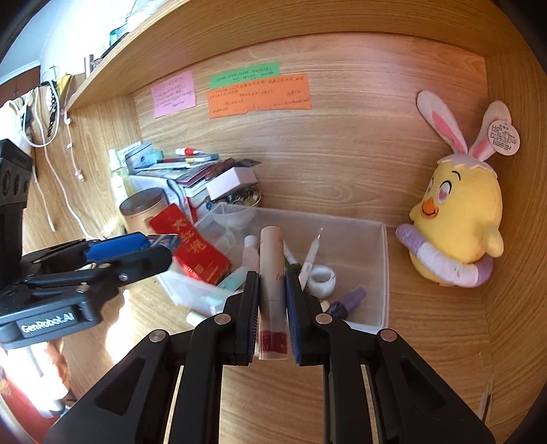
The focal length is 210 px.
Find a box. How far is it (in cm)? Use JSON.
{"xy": [238, 178], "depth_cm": 35.4}
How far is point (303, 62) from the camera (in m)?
0.259
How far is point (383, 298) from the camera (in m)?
0.158
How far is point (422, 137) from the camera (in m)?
0.246
